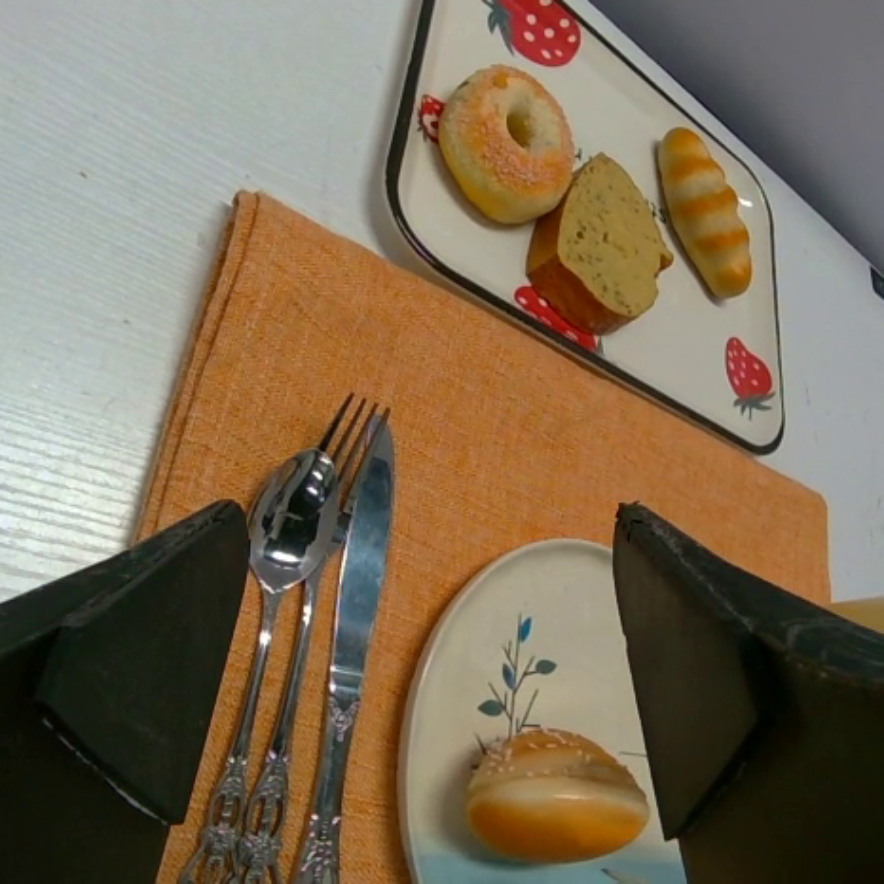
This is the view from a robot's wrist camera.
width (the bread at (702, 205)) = 0.048 m.
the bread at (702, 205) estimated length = 0.129 m.
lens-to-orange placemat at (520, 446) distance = 0.382 m.
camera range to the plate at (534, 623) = 0.354 m.
